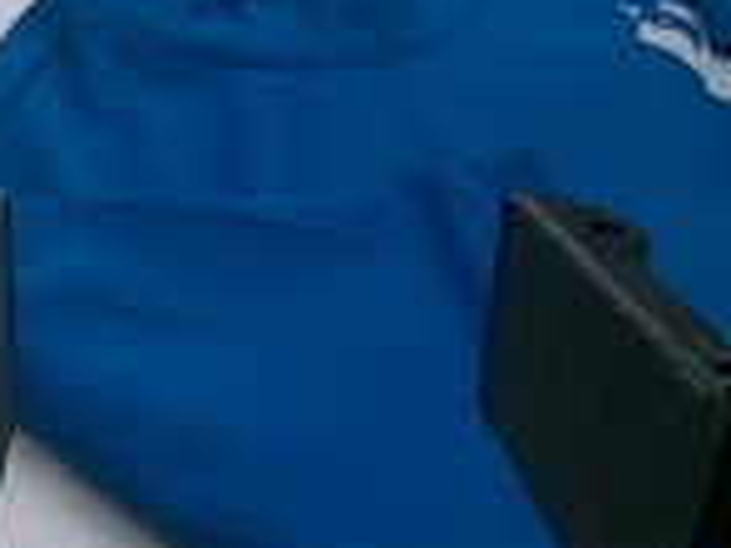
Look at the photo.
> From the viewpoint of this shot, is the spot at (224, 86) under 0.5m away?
yes
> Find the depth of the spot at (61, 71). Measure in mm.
The spot at (61, 71) is at a depth of 213mm.
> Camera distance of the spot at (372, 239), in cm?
In camera coordinates, the spot at (372, 239) has a depth of 20.5cm.
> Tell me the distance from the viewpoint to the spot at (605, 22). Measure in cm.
From the lens, the spot at (605, 22) is about 28.9cm away.
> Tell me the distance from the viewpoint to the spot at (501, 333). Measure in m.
The spot at (501, 333) sits 0.119m from the camera.
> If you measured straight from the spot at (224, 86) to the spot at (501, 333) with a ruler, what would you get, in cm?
A straight line from the spot at (224, 86) to the spot at (501, 333) would be 12.5cm long.
